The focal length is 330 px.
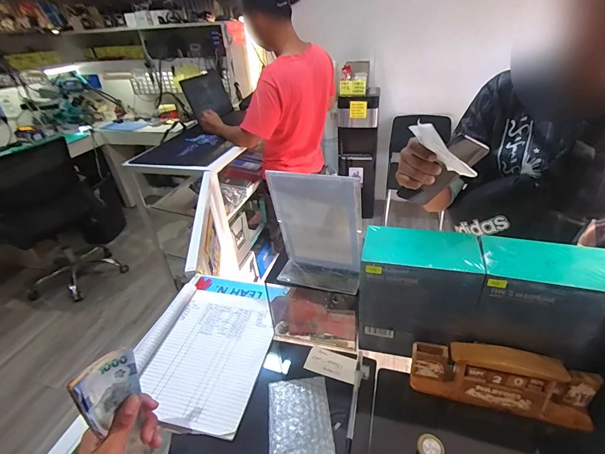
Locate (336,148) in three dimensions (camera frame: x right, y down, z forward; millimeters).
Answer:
(296, -678, 2807)

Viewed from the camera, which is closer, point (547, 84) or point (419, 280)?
point (419, 280)

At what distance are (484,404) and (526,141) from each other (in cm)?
54.1

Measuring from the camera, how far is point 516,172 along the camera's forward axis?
69.9 centimetres

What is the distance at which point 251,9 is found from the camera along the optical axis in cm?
115.1

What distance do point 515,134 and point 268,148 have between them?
1.018m

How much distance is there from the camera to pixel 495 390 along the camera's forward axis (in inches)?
17.51

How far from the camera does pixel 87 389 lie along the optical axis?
0.368 m

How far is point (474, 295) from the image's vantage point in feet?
1.425

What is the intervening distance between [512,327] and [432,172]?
257 mm

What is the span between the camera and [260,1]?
114.8 cm

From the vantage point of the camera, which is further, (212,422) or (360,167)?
(360,167)

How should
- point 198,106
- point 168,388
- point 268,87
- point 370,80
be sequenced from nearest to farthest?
point 168,388 < point 268,87 < point 198,106 < point 370,80

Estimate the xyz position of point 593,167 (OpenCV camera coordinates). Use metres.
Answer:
(0.586, -0.121, 0.635)

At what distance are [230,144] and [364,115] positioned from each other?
116.4 cm

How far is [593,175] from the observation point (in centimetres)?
64.0

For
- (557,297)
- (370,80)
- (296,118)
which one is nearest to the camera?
(557,297)

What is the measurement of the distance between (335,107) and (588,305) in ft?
7.841

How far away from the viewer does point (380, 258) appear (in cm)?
44.6

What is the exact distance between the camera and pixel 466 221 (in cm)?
77.2

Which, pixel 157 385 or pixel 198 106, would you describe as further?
pixel 198 106

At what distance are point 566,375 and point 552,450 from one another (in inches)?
8.96

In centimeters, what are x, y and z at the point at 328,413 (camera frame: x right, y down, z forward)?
(3.8, 26.9, 46.9)
